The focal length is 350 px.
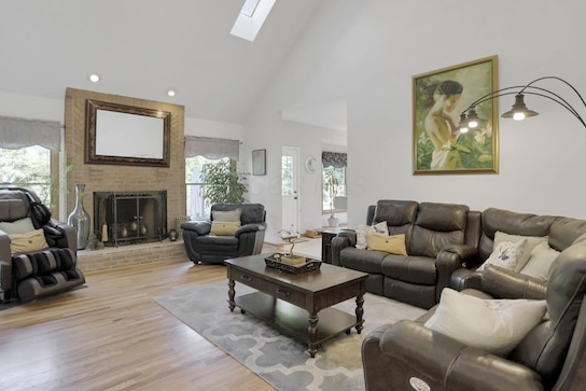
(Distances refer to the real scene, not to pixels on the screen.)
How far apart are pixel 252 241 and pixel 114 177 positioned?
242 centimetres

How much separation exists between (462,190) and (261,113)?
162 inches

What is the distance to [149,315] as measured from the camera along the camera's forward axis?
10.8ft

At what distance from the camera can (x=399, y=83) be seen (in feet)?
14.8

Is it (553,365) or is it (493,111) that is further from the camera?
(493,111)

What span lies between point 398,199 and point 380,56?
1.97 metres

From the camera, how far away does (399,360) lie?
144cm

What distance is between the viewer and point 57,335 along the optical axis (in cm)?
286

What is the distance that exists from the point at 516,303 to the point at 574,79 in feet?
9.54

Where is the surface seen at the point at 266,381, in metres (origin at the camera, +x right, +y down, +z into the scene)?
(-0.17, 1.17, 2.24)

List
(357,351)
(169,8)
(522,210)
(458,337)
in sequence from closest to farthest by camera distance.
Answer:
1. (458,337)
2. (357,351)
3. (522,210)
4. (169,8)

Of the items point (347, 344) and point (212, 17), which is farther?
point (212, 17)

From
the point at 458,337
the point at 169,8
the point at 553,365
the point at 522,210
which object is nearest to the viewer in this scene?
the point at 553,365

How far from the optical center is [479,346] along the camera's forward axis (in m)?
1.35

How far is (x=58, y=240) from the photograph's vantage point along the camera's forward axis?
3.89 metres

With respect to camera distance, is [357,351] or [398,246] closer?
[357,351]

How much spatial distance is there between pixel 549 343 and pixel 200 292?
335 cm

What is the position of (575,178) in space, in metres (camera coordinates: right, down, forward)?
(2.67, -0.16, 3.26)

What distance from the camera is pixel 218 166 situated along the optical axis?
677cm

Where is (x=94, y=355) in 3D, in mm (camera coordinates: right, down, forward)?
(-1417, 1142, 2546)

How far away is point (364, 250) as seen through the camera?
3.91 m

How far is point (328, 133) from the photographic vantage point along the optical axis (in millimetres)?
8065

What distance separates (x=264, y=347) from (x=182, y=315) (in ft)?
3.30
